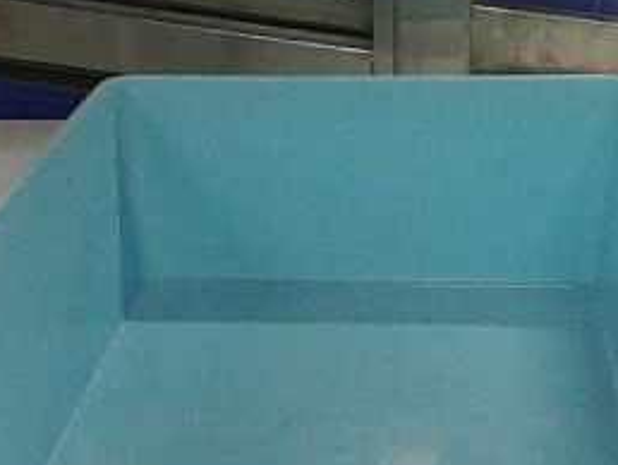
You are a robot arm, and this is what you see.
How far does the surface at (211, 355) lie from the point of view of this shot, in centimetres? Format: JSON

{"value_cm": 51.9}

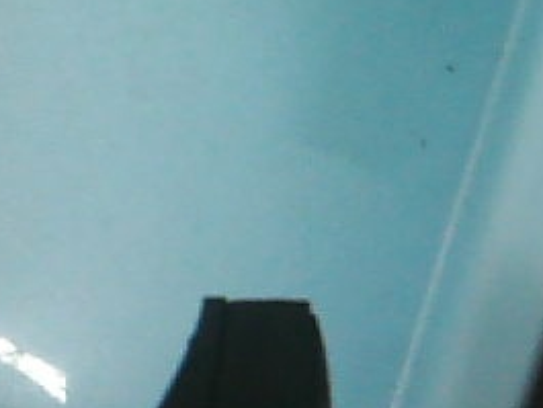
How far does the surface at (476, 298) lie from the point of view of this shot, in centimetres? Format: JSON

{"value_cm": 17.2}

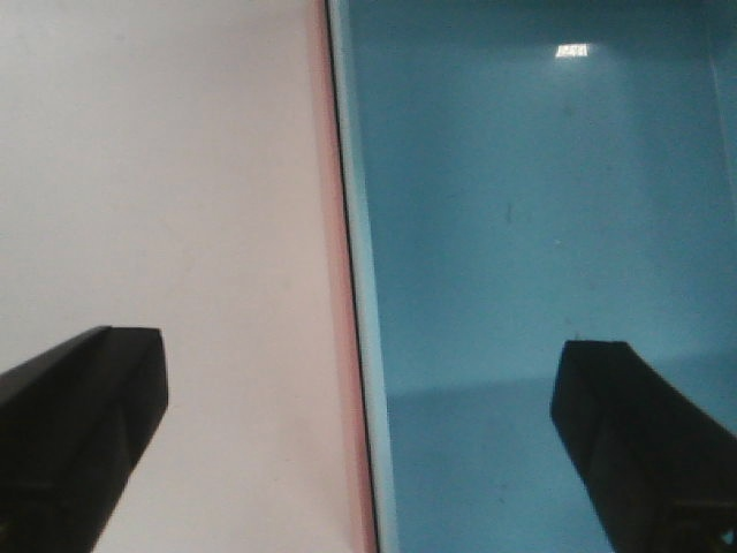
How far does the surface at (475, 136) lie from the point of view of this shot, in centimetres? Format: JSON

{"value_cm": 30.9}

